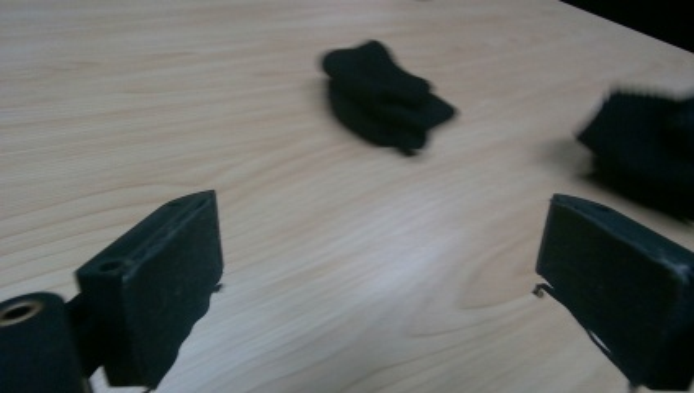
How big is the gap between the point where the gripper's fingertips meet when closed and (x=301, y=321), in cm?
5.8

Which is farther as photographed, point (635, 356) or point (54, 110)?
point (54, 110)

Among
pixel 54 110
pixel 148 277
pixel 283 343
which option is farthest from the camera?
pixel 54 110

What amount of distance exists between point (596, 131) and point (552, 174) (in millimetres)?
35

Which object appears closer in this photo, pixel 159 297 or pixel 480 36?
pixel 159 297

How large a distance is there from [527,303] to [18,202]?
0.242m

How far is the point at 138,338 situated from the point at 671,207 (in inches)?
11.26

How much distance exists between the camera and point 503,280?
0.544 feet

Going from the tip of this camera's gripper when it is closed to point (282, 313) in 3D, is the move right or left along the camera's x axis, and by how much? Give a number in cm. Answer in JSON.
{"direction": "left", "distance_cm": 3.6}

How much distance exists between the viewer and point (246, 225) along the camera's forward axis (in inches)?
6.81

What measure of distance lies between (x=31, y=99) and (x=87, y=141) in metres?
0.066

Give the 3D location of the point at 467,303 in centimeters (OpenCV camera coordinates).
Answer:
(5.3, 4.7, 15.5)

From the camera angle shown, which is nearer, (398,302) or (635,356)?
(635,356)

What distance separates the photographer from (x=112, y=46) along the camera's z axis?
0.289m

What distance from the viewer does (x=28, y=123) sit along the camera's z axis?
0.209 m

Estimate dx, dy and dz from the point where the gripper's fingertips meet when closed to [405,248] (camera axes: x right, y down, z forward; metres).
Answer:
(0.019, 0.018, 0.060)

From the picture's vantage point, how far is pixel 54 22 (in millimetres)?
309

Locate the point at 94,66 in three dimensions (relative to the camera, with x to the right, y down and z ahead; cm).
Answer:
(-18.9, -9.8, 26.3)

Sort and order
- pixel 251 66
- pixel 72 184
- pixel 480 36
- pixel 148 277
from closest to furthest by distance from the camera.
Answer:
pixel 148 277
pixel 72 184
pixel 251 66
pixel 480 36

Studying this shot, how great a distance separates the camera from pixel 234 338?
134mm

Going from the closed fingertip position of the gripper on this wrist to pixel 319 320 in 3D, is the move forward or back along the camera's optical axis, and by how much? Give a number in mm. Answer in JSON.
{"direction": "forward", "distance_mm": 29}

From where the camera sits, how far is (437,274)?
0.164m

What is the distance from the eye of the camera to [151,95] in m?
0.244

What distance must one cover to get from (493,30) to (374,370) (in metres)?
0.427

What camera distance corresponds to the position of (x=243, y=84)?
26.8 centimetres

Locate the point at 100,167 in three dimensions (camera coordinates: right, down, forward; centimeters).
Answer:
(-13.3, -1.6, 19.0)

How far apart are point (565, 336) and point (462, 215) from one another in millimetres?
73
